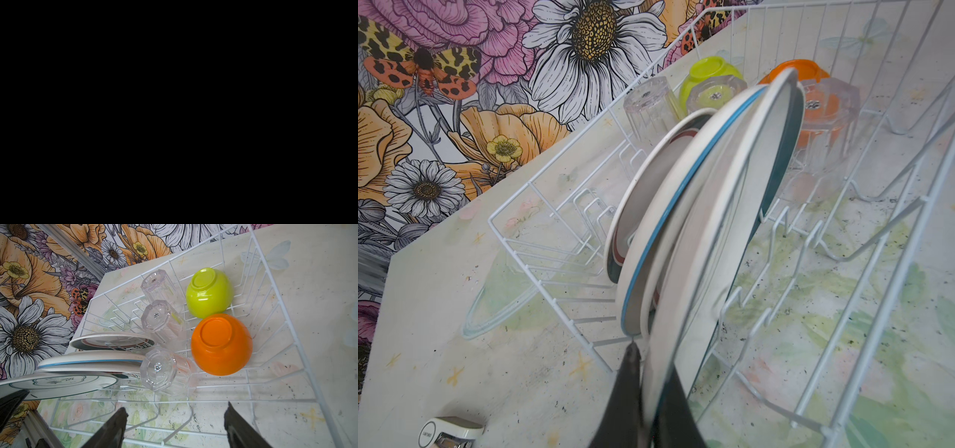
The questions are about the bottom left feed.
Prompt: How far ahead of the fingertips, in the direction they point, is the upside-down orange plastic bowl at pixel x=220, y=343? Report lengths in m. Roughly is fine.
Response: 0.12 metres

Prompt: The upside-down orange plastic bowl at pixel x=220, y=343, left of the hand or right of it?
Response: Right

